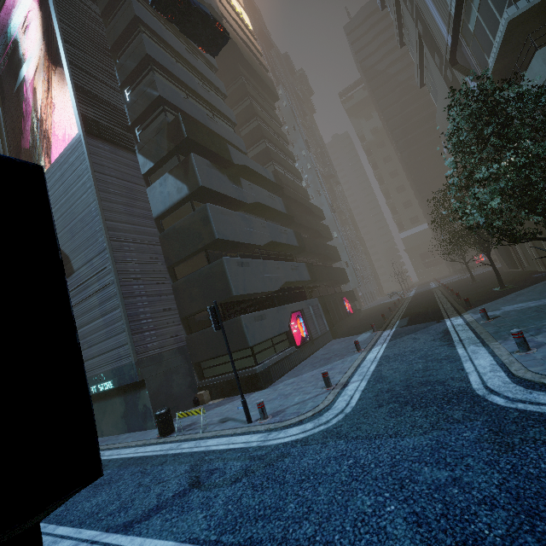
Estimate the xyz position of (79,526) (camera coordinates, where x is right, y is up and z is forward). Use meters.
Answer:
(-4.08, -5.36, 5.77)

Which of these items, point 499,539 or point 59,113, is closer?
point 499,539

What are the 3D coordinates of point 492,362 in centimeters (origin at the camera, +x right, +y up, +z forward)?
(579, -235, 720)

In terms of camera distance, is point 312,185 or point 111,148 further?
point 312,185

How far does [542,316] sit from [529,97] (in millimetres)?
7026

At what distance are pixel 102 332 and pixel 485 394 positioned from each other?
583 inches

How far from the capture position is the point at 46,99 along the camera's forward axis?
29969 mm

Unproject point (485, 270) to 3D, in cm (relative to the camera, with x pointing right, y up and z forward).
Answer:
(3262, 33, 4200)

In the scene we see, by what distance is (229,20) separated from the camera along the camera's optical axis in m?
32.8

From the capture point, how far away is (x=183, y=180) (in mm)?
14773

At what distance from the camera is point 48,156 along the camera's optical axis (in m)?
21.5

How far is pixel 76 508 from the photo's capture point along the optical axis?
265 inches

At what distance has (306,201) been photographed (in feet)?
104

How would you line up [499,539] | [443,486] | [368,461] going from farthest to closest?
[368,461], [443,486], [499,539]

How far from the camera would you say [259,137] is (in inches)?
1233

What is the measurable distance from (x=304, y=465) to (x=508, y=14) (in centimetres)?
1983

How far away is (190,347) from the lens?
14.6 m

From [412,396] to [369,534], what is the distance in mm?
4078

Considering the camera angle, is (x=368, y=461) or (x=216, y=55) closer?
(x=368, y=461)

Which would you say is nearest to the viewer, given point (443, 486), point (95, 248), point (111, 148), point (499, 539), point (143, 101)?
point (499, 539)

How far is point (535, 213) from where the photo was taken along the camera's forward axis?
8.86 meters

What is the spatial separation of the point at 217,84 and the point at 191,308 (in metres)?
20.3

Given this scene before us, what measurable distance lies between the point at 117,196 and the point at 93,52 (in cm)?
1019
